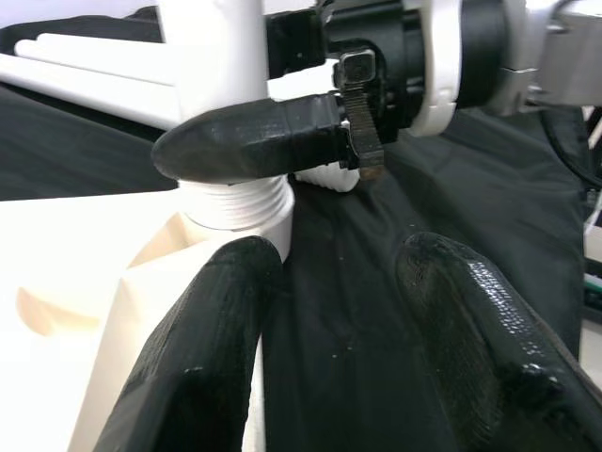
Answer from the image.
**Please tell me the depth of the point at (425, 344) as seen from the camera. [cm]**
About 8.4 centimeters.

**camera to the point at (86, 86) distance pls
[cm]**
About 35.4 centimeters.

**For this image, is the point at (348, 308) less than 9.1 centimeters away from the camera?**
No.

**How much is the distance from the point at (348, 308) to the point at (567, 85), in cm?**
About 13.9 centimeters.

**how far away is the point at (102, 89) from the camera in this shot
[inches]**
About 13.8 inches.

